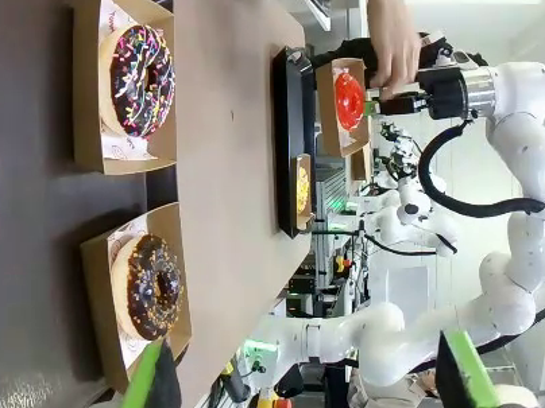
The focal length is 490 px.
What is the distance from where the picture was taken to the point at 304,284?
107.26 inches

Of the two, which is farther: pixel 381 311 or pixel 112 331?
pixel 381 311

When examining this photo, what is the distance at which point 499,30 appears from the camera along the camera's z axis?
13.654 feet

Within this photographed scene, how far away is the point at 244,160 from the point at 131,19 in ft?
1.382

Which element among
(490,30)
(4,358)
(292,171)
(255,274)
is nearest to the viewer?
(4,358)

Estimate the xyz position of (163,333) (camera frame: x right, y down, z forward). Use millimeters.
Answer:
(-99, 116, 424)

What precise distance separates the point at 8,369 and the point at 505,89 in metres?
0.773

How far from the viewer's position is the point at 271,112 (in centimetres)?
95.9

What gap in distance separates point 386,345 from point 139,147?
0.835 meters

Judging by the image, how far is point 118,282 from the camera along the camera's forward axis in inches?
14.76

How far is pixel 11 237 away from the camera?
0.963ft

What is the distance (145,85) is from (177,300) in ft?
0.657

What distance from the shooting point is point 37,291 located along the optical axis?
0.316m

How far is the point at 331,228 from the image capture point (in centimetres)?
274.1

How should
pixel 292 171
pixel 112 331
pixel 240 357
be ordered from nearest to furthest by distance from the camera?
pixel 112 331
pixel 292 171
pixel 240 357

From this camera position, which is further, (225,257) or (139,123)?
(225,257)

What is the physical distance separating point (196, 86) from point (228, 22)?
17.8 centimetres

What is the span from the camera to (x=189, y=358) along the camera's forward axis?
0.564 metres

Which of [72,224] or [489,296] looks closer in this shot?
[72,224]

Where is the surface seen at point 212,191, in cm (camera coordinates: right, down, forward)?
(-8.1, -1.6, 65.8)

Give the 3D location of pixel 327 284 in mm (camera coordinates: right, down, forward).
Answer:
(307, 463, 2753)

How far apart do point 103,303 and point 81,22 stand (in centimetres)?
21.4

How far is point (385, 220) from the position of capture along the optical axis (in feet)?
8.629
